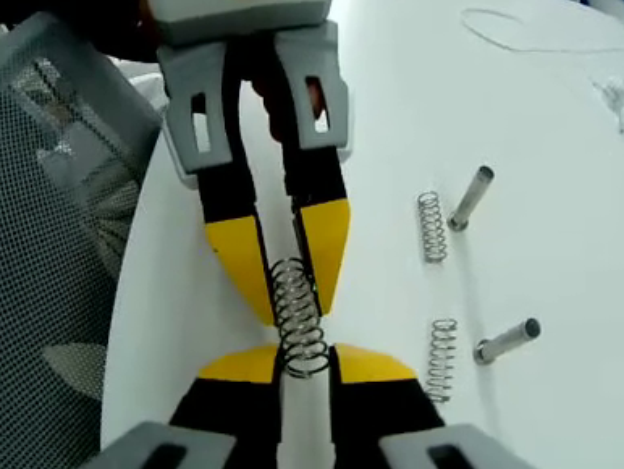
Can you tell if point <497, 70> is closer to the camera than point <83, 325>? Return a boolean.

False

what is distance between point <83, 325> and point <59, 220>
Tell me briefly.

Measured point to point, point <83, 325> and point <59, 220> are 7.9 cm apart.

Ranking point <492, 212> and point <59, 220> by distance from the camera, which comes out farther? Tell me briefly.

For point <492, 212> versus point <59, 220>, the deeper object is point <492, 212>.

